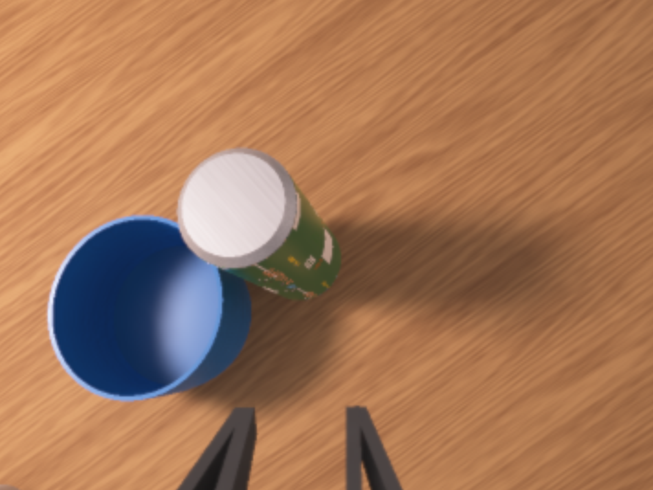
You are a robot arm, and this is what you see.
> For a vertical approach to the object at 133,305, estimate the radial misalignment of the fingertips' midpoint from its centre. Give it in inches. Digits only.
5.5
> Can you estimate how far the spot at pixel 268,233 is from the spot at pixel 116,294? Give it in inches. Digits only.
7.4
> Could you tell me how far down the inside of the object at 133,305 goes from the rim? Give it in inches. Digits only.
2.3
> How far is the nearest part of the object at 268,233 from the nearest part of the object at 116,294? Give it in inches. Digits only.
0.4
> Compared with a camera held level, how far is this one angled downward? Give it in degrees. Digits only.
74
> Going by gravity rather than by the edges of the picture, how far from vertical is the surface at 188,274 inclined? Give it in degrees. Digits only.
90
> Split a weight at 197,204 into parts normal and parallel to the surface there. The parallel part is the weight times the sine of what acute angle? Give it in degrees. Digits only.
0
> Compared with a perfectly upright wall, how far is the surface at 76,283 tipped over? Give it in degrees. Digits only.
1
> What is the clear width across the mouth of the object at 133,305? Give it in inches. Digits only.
3.9
